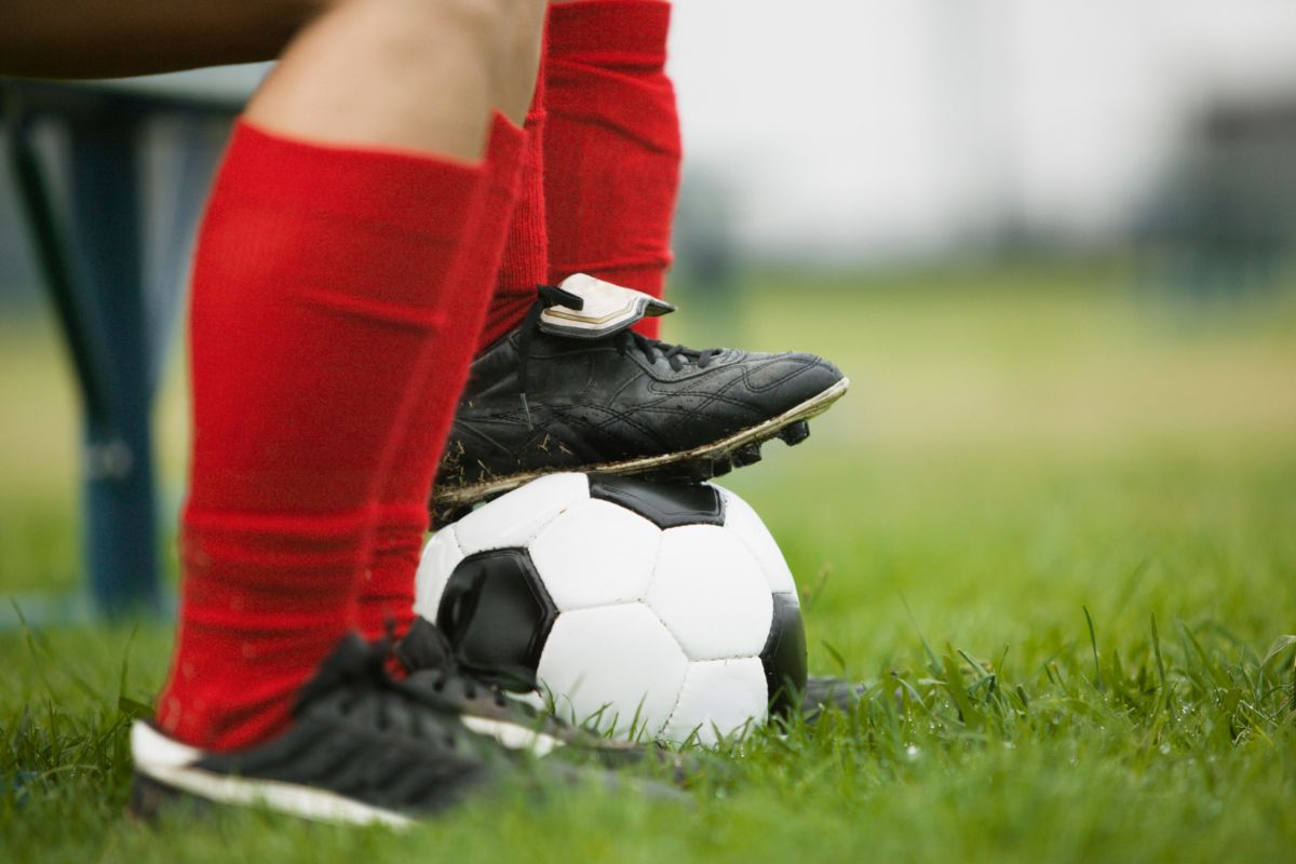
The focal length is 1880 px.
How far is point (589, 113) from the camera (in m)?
1.174
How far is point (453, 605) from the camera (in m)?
1.071
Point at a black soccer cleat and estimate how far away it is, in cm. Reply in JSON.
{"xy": [356, 752], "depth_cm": 89.4}
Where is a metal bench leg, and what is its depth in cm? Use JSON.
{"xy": [103, 346], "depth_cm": 174.7}
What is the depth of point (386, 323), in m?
0.881
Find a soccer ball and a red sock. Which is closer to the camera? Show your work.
Soccer ball: at (624, 603), depth: about 108.1 cm
Red sock: at (298, 408), depth: about 87.4 cm
Comparison: 87.4 < 108.1
Answer: red sock
